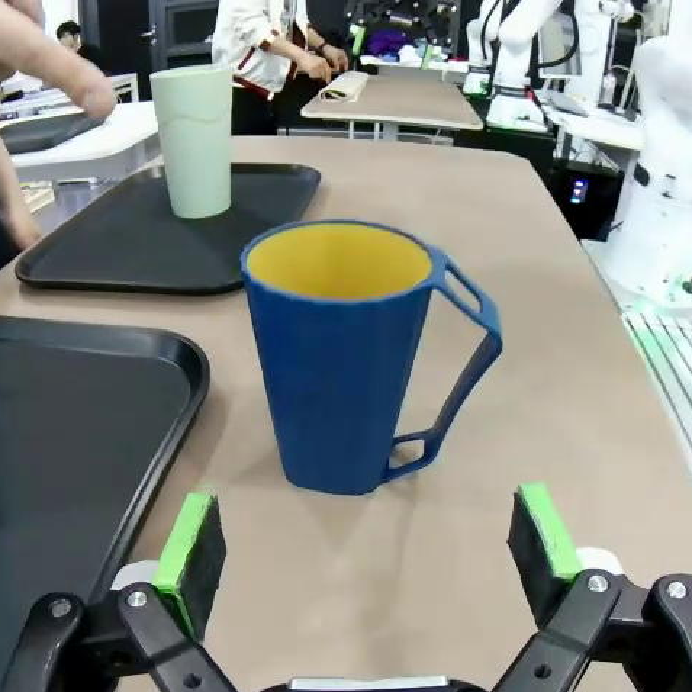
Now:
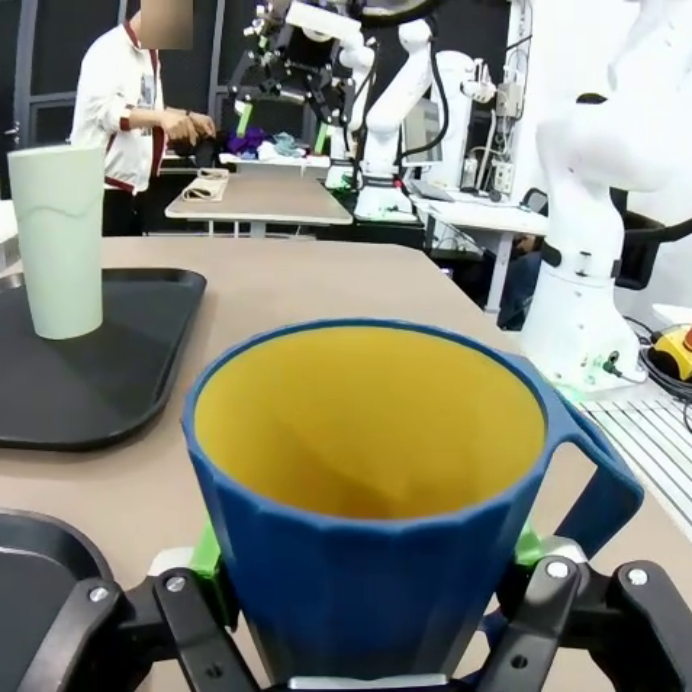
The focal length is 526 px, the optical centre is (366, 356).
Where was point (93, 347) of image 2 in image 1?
[221, 226]
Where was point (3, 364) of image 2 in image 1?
[145, 236]
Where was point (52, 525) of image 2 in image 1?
[172, 338]
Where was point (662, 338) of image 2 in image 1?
out of view
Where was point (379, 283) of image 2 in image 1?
[475, 186]
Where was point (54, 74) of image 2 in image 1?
out of view
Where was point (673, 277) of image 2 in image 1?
out of view
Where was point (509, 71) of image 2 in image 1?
out of view
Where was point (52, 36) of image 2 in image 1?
out of view
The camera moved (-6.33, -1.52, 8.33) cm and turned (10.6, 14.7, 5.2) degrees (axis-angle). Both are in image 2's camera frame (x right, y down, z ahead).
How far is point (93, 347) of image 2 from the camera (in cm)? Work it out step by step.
In image 1: (221, 226)
Lens distortion: too large to triangulate
Depth by eye ≈ 38.5 cm
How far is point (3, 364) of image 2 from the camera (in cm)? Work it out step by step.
In image 1: (145, 236)
Lens distortion: too large to triangulate
Depth by eye ≈ 34.0 cm
